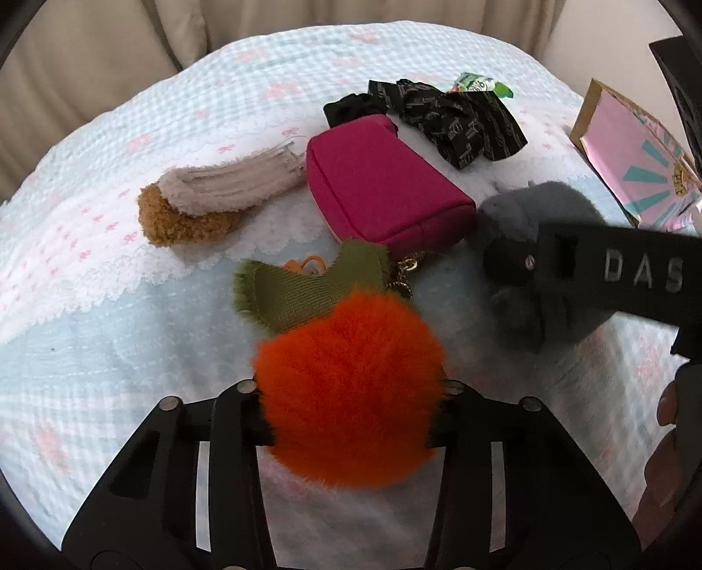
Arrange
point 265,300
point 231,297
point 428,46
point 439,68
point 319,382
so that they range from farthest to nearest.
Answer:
point 428,46 → point 439,68 → point 231,297 → point 265,300 → point 319,382

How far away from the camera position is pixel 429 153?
0.204 metres

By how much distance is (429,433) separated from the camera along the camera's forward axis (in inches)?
2.60

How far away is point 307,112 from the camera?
0.240 m

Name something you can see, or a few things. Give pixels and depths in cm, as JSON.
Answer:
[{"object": "green fabric leaf", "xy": [307, 290], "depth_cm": 11.2}, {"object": "magenta pouch", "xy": [382, 189], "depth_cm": 13.1}, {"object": "fluffy orange pom-pom", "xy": [351, 386], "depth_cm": 7.0}, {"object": "black patterned cloth", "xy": [461, 119], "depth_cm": 18.3}]

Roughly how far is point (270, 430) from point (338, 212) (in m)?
0.104

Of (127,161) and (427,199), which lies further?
(127,161)

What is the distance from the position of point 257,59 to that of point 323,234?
0.382 meters

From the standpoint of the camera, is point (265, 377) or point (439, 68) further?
point (439, 68)

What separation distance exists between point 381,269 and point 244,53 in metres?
0.468

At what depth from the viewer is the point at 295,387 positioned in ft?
0.238

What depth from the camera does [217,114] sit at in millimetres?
252

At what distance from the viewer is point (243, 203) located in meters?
0.147

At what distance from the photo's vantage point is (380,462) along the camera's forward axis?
61 mm

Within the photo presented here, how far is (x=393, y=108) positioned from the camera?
0.773 feet

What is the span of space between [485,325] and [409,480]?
0.088 meters

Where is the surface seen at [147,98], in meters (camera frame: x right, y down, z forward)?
(-0.384, -0.332, 0.325)

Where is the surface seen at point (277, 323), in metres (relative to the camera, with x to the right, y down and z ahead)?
(-0.029, 0.021, 0.106)
